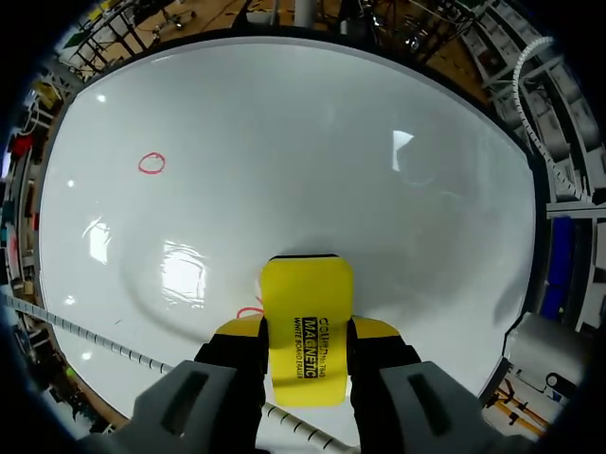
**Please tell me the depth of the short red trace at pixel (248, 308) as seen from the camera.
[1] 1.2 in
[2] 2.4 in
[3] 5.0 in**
[3] 5.0 in

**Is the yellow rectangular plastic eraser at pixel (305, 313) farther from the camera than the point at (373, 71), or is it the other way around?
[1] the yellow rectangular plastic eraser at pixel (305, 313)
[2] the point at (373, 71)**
[2] the point at (373, 71)

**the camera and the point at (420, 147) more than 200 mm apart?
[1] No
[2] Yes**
[1] No

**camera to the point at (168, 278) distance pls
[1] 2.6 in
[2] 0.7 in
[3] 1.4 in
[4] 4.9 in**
[4] 4.9 in

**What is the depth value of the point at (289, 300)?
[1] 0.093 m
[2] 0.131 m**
[1] 0.093 m

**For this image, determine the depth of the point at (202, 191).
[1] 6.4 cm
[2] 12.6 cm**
[2] 12.6 cm

